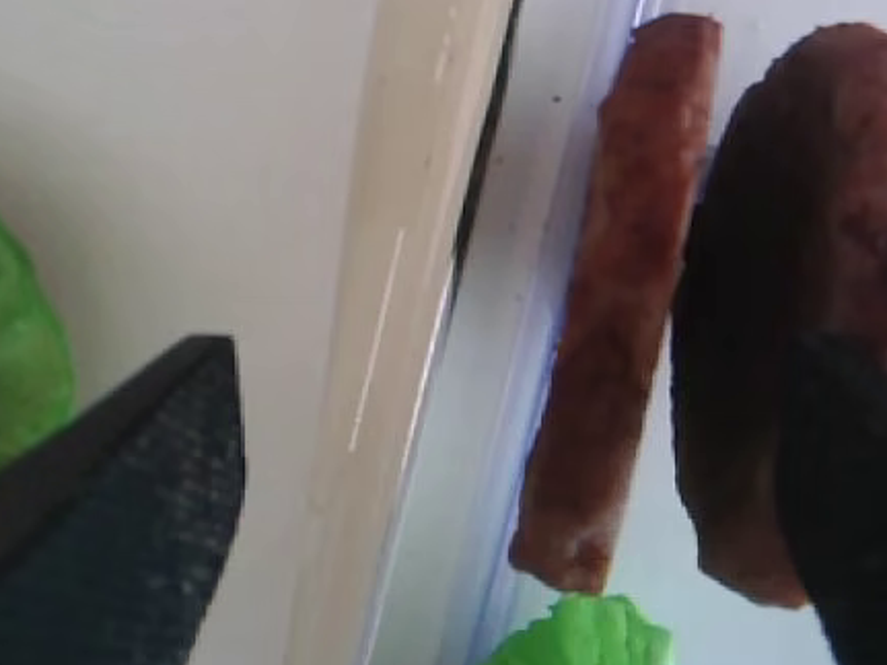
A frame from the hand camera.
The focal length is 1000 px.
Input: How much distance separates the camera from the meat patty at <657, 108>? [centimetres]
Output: roughly 12.7 centimetres
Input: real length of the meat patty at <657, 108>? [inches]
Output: roughly 3.2 inches
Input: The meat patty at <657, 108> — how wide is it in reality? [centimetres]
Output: roughly 1.2 centimetres
